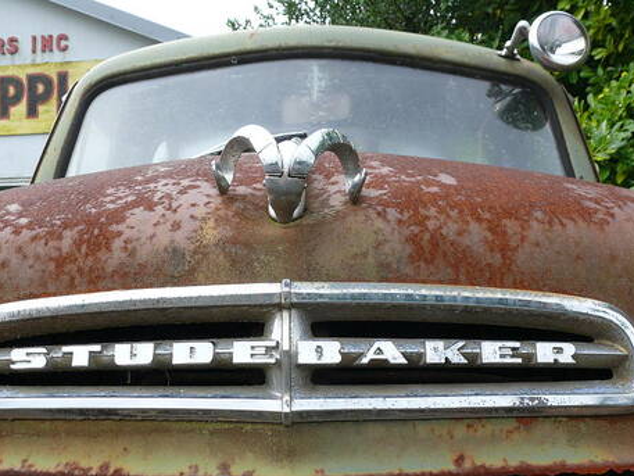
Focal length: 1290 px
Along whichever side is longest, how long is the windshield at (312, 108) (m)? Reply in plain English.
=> Approximately 1.13 m.
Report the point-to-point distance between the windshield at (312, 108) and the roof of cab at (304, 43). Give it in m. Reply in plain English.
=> Looks like 0.21 m.
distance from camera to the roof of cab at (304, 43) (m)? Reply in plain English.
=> Estimated at 3.19 m.
